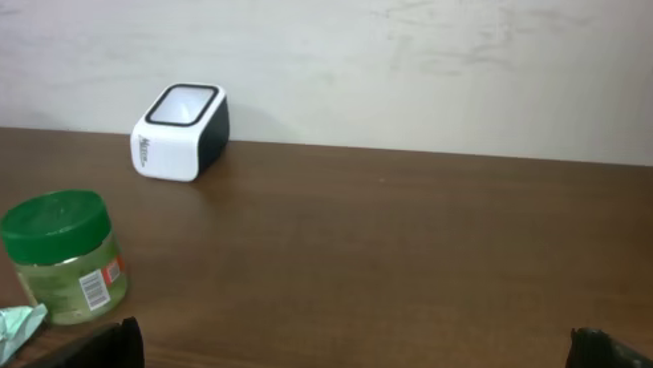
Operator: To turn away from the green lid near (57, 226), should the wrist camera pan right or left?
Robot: right
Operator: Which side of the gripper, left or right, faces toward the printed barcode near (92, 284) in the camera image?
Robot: left
